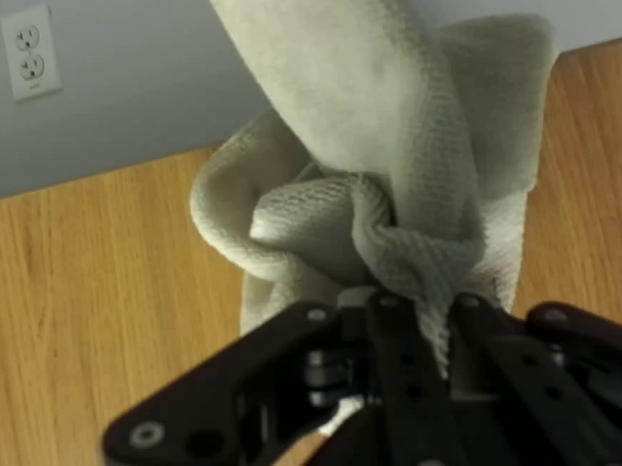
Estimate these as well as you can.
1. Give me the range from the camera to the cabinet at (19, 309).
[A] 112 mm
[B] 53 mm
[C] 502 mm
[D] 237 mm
D
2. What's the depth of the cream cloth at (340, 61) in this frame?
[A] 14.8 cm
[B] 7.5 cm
A
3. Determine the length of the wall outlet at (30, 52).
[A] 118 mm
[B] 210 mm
A
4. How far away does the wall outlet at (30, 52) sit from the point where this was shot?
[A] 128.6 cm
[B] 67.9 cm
B
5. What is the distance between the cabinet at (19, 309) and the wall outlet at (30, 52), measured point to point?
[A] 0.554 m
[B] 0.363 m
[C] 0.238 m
A
